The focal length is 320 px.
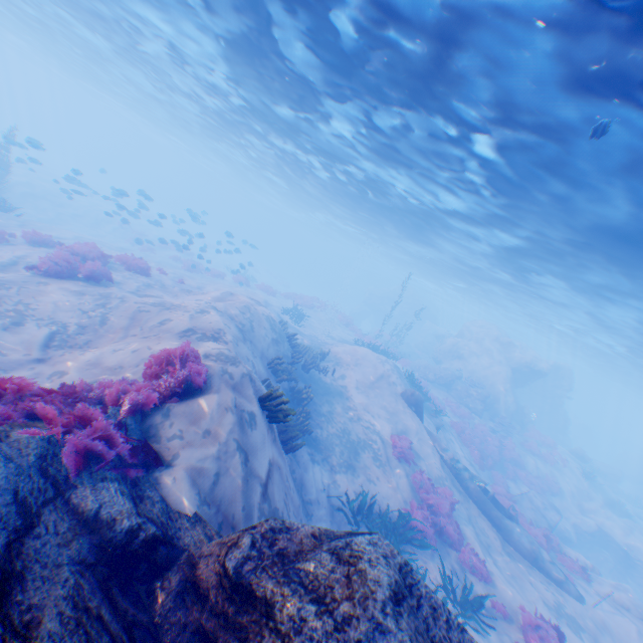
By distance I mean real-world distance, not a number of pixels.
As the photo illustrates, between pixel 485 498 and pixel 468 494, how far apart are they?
71cm

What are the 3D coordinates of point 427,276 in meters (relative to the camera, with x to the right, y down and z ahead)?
(16.59, -7.00, 50.31)

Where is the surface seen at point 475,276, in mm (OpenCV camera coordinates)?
(15350, -4450, 32000)

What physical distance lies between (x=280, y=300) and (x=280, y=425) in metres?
22.5

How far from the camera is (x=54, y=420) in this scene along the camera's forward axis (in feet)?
14.1

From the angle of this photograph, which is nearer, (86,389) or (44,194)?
(86,389)

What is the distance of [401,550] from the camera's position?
378 inches

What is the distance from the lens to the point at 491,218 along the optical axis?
16703 millimetres

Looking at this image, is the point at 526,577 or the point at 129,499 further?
the point at 526,577

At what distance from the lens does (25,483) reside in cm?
331

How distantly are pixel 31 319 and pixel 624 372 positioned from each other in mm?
54404

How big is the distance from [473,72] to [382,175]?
1078 cm

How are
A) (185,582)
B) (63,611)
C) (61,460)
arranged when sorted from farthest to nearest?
(61,460) → (185,582) → (63,611)

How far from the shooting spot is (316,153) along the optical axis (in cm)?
2150

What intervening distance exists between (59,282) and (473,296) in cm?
4552

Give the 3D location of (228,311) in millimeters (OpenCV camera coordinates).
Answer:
(-3907, -401, 13516)

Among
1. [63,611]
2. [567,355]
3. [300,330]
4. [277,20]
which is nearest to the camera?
[63,611]

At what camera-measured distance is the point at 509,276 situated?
25.5m

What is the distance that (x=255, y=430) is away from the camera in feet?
22.2

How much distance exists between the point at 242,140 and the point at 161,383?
96.1 ft

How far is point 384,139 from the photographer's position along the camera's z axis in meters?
14.6

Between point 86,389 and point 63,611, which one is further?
point 86,389

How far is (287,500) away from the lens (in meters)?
7.62
